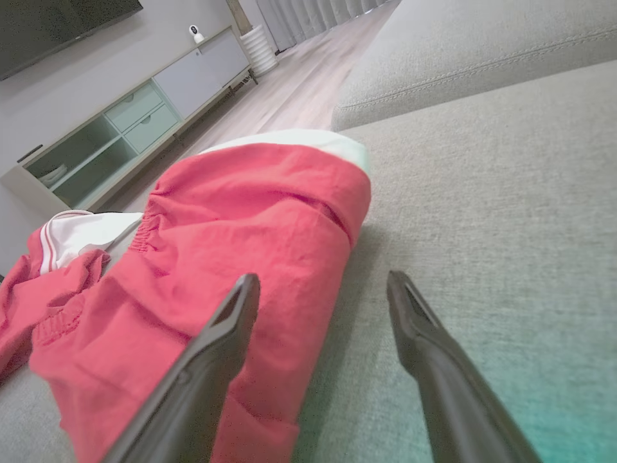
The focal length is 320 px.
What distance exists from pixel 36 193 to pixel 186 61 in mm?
1355

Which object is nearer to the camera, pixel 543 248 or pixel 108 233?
pixel 543 248

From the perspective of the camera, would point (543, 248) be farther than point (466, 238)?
No

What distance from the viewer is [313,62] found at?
2578 millimetres

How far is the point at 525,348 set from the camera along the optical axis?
9.2cm

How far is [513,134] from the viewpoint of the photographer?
0.578ft

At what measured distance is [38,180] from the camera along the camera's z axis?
1641mm

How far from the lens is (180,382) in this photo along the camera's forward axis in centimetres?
6.7

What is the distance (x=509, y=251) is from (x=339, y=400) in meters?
0.09

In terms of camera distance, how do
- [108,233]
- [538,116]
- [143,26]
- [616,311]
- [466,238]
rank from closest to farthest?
1. [616,311]
2. [466,238]
3. [538,116]
4. [108,233]
5. [143,26]

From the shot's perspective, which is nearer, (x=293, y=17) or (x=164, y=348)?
(x=164, y=348)

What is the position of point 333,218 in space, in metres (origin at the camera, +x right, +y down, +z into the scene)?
(0.011, -0.005, 0.132)

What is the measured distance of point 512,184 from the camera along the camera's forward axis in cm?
14.4

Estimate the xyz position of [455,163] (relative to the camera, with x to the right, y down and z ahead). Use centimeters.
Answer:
(8.3, -3.9, 17.9)

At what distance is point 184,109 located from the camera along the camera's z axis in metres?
2.37

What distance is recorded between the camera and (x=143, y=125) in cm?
211.9

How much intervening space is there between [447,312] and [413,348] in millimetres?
45

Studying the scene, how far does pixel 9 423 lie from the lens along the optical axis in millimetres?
220

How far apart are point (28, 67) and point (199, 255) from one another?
2594 mm

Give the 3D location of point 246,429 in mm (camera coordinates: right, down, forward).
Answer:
(-18, 57, 87)

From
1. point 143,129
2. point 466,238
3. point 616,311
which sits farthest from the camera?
point 143,129

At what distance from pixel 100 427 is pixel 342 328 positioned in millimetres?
88

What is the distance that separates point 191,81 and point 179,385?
274.2 cm
